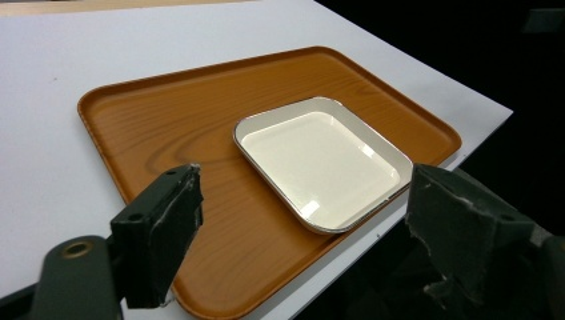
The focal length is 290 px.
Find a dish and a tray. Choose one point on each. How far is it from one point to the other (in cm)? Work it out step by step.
Dish: pixel (320, 160), depth ≈ 30.8 cm
Tray: pixel (165, 126), depth ≈ 29.6 cm
Offset in the image plane ≈ 16.4 cm
Depth offset = 30.8 - 29.6 = 1.2 cm
Distance = √(offset in the image plane² + depth offset²) = √(16.4² + 1.2²) = 16.4 cm
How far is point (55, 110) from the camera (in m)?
0.283
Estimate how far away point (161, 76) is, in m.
0.336
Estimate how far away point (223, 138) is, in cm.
30.1
